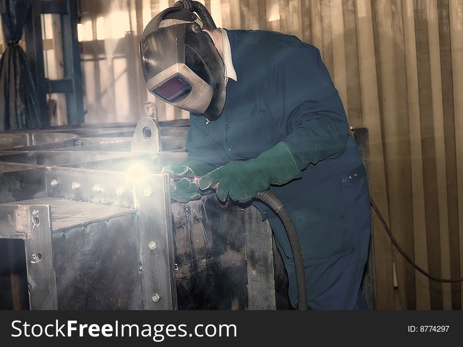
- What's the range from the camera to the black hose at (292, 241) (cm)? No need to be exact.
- Looks like 210 cm.
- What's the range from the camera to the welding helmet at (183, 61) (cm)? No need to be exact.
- Looks like 203 cm.
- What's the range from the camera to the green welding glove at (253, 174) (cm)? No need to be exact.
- Looks like 198 cm.
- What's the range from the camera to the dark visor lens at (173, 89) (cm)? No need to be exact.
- Looks like 210 cm.
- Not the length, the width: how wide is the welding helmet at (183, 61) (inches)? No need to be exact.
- I'd estimate 8 in.
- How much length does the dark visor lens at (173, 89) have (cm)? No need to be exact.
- My estimate is 10 cm.
